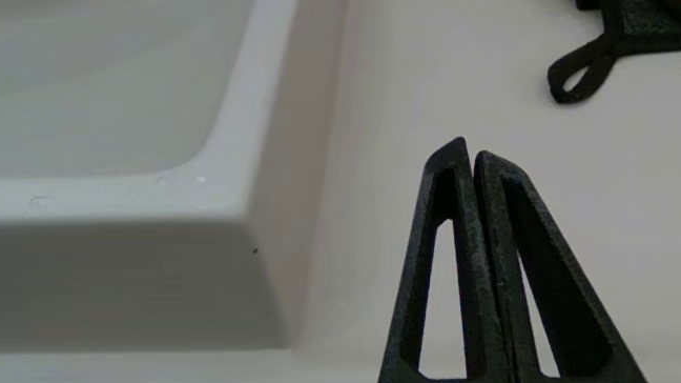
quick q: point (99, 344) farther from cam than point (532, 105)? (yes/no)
No
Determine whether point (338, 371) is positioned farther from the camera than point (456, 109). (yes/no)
No
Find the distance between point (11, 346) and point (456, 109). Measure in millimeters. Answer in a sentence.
The segment joining point (11, 346) and point (456, 109) has a length of 180 millimeters.
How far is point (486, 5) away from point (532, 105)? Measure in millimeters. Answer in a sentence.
Measured in 3D, the distance from point (486, 5) to point (532, 105) is 81 millimeters.
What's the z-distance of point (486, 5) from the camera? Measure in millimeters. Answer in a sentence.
The distance from the camera to point (486, 5) is 336 millimeters.
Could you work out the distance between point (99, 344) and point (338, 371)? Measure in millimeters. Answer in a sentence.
Taking depth into account, point (99, 344) and point (338, 371) are 73 millimeters apart.
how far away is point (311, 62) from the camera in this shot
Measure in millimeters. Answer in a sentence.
Along the camera's viewing axis, point (311, 62) is 265 millimeters out.
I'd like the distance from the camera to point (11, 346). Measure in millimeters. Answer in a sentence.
From the viewpoint of this photo, point (11, 346) is 215 millimeters away.
